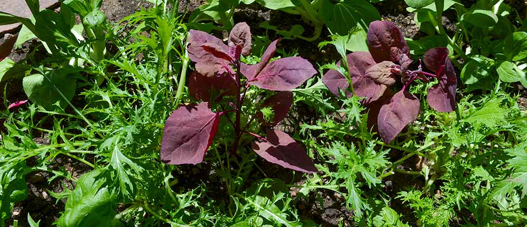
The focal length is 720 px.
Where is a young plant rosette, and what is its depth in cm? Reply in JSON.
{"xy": [230, 83], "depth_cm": 73.9}
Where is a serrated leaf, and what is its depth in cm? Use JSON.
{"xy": [284, 152], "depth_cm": 73.1}
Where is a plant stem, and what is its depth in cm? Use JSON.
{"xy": [182, 78], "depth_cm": 80.8}
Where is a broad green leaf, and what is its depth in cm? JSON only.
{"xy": [50, 87], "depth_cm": 80.8}
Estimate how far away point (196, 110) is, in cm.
71.1
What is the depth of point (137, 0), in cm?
92.8
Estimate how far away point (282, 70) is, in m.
0.703
